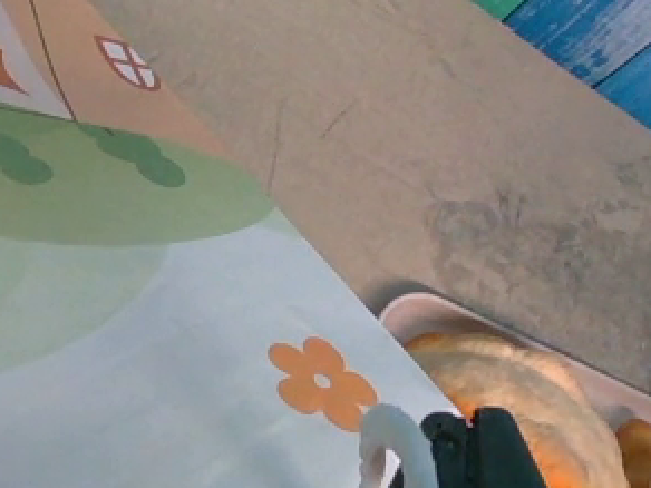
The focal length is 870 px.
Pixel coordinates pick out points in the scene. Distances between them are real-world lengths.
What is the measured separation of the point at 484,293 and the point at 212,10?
8.36 inches

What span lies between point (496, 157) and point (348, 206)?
0.127 metres

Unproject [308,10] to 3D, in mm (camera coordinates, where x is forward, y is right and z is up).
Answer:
(501, -9, 136)

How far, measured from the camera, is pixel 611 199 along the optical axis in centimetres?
58.2

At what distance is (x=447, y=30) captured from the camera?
1.841 feet

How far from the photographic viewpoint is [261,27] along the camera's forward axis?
47.6 cm

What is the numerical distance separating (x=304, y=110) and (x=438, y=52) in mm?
125

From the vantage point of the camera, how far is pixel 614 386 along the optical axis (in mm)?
497

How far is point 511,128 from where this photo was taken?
21.89 inches

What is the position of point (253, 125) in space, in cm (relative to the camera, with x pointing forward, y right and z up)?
(44.7, -3.6, 6.0)

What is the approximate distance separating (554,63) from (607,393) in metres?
0.247

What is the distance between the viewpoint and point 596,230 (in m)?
0.559

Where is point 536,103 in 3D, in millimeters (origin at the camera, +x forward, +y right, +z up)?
(580, 144, 96)

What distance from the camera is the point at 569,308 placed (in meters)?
0.514

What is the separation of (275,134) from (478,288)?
0.140m

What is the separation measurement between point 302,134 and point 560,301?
0.610ft

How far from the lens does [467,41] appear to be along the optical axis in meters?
0.568

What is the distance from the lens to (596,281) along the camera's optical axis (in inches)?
21.17
